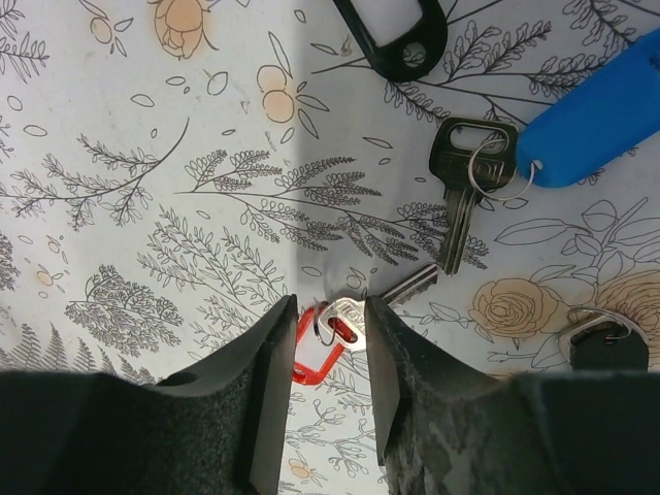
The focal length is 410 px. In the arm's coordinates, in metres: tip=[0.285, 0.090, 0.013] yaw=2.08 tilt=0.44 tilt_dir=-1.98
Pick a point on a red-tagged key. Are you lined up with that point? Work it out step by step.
Red-tagged key: at (317, 358)
Where the gripper would land: (337, 290)
Gap right in the image ~ -0.009 m
Gap up in the image ~ -0.037 m
Image right, in the arm's axes = (cos(yaw), sin(yaw)) = (cos(2.08), sin(2.08)) = (-0.487, 0.873)
Image up, in the arm's axes = (-sin(yaw), cos(yaw)) = (-0.873, -0.487)
Move = gap right * image right + gap up * image up = -0.009 * (-0.487, 0.873) + (-0.037) * (-0.873, -0.487) = (0.037, 0.010) m
Goal = tip + move = (0.285, 0.090) + (0.037, 0.010) = (0.322, 0.100) m
Distance to move = sqrt(0.037**2 + 0.010**2) = 0.038 m
Lined up (within 0.02 m)? 0.038 >= 0.02, so no
